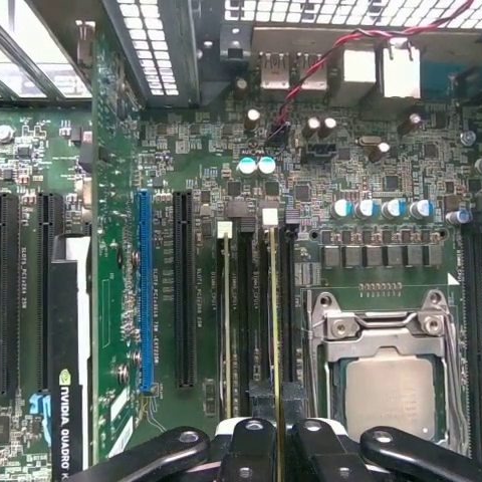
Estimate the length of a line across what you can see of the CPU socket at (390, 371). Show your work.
Real size ~ 7.4 cm
Opposite edges: (310, 374), (458, 370)
Size in pixels = sqrt((458 - 310)**2 + (374 - 370)**2) = 148 px
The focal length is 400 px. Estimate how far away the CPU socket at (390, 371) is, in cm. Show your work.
Depth = focal length * real size / size in pixels = 400 * 7.4 / 148 = 20.0 cm
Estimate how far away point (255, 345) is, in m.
0.188
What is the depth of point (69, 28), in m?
0.125
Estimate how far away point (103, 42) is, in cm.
12.8
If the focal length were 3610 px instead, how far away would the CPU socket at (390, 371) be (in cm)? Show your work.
Depth = focal length * real size / size in pixels = 3610 * 7.4 / 148 = 180.5 cm
